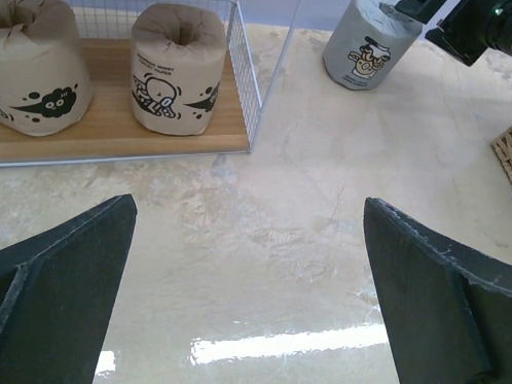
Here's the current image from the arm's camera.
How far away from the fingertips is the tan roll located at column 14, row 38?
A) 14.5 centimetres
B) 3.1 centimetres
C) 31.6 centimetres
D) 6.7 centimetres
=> C
